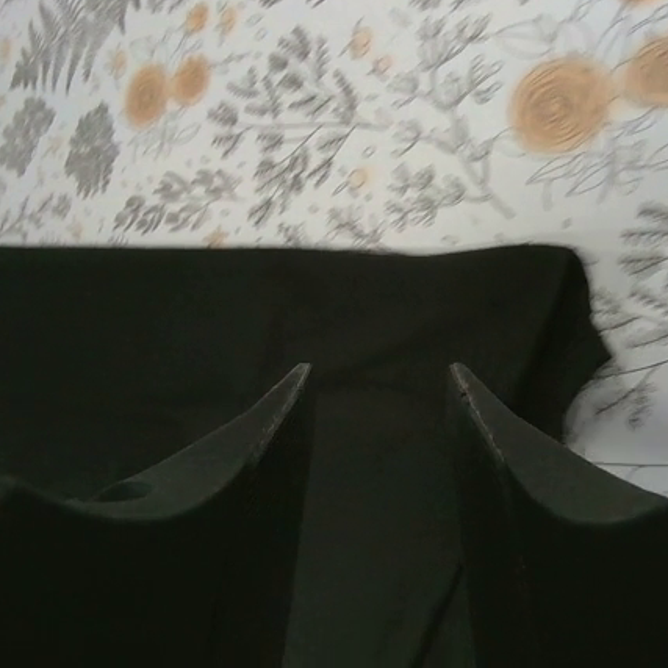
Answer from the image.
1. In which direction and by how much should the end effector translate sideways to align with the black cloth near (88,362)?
7.3 inches to the left
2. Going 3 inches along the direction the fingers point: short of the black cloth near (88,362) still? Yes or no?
yes
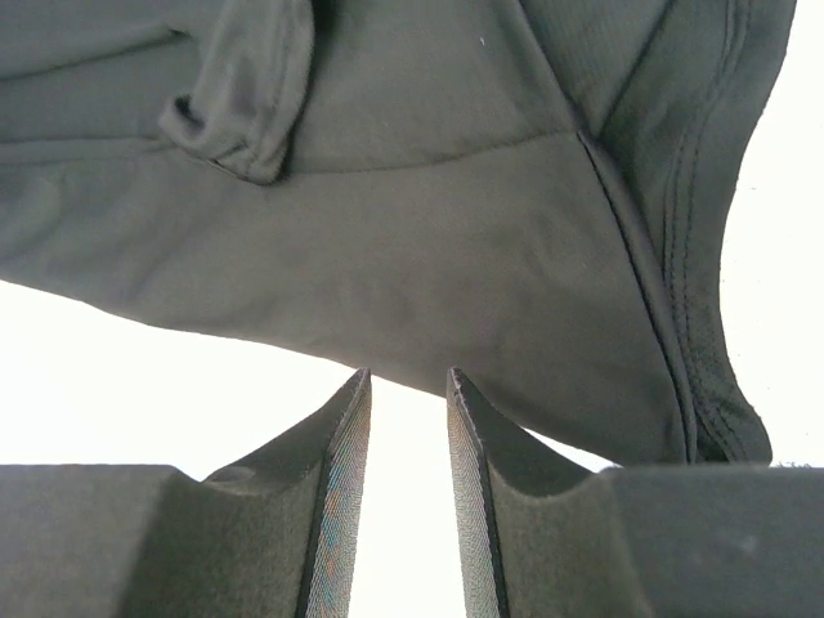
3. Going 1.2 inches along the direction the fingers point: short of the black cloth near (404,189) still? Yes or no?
yes
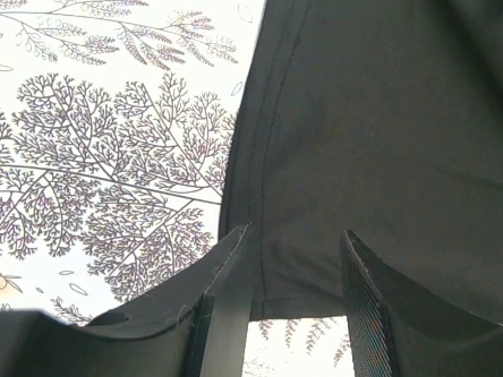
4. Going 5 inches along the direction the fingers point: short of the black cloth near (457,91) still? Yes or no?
no
